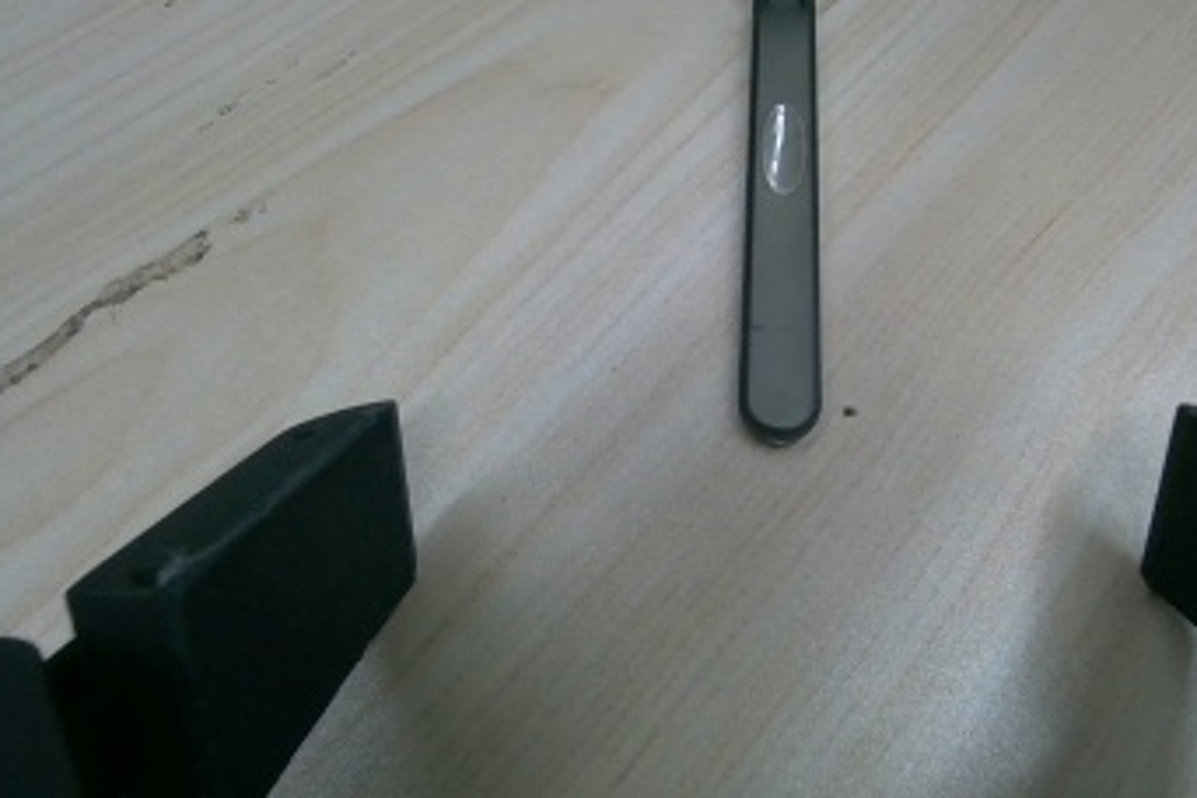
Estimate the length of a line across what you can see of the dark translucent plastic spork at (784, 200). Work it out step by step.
Real size ≈ 1.1 cm
Opposite edges: (752, 200), (818, 201)
Size in the image = √((818 − 752)² + (201 − 200)²) = 66 px
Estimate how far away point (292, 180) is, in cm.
12.6
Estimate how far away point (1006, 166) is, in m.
0.128
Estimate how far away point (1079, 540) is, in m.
0.101
